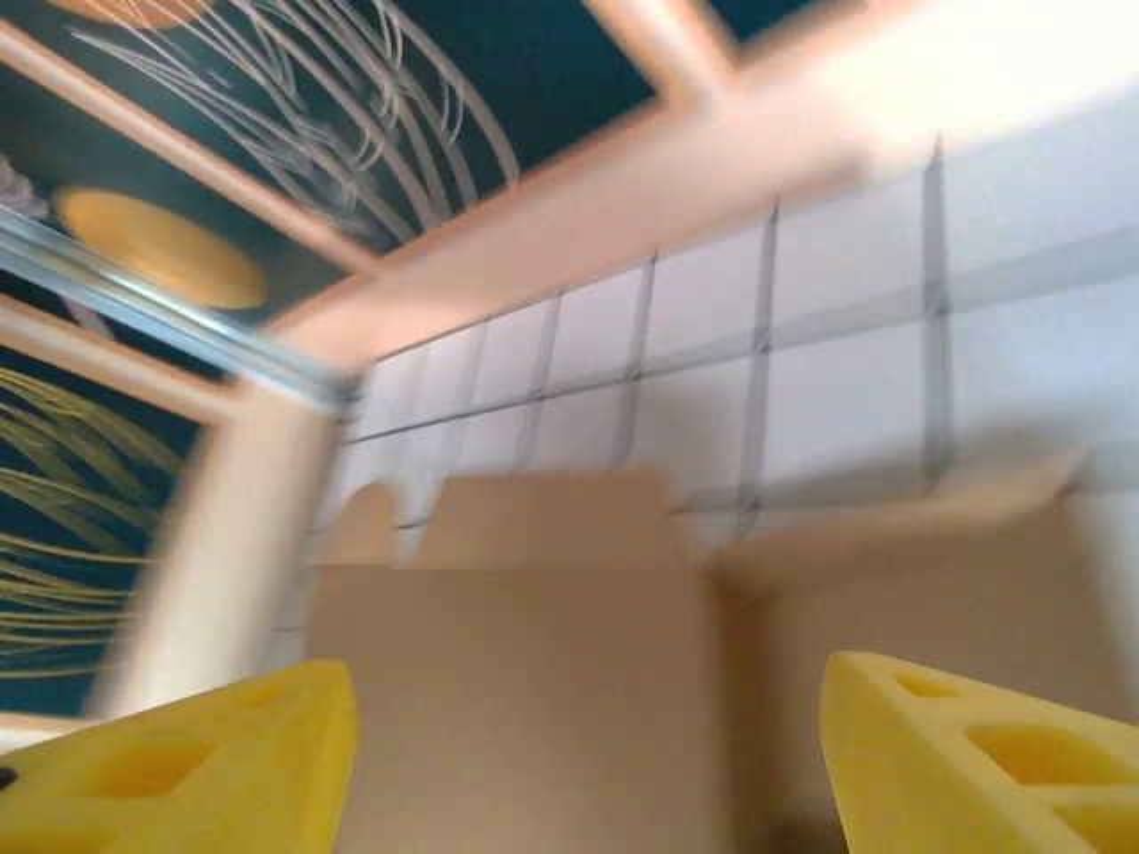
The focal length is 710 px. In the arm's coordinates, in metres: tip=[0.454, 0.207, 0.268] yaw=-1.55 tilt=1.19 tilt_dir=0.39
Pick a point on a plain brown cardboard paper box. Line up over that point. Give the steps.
Plain brown cardboard paper box: at (598, 712)
Going straight down, the gripper lands at: (1072, 814)
Error right in the image ≈ -0.149 m
Error up in the image ≈ 0.045 m
Image right, in the arm's axes = (cos(yaw), sin(yaw)) = (cos(-1.55), sin(-1.55)) = (0.021, -1.000)
Image up, in the arm's axes = (-sin(yaw), cos(yaw)) = (1.000, 0.021)
Move = error right × image right + error up × image up = -0.149 × (0.021, -1.000) + 0.045 × (1.000, 0.021) = (0.042, 0.150) m
Target = tip + move = (0.454, 0.207) + (0.042, 0.150) = (0.496, 0.357) m
Distance to move = √(0.042² + 0.150²) = 0.156 m
Lined up before the move (within 0.02 m)? 0.156 ≥ 0.02, so no
